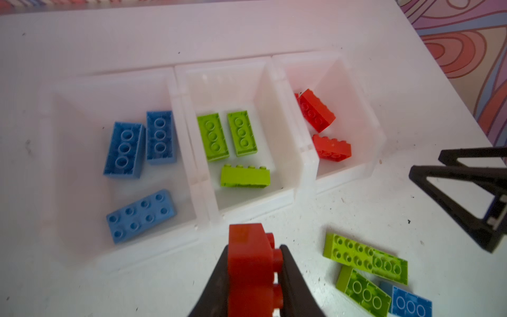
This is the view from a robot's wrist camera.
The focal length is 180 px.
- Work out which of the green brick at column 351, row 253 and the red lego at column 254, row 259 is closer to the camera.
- The red lego
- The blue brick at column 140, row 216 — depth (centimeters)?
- Roughly 20.0 cm
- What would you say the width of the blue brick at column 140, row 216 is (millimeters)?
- Roughly 33 mm
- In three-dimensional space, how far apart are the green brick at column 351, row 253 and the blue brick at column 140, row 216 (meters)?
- Roughly 0.274 m
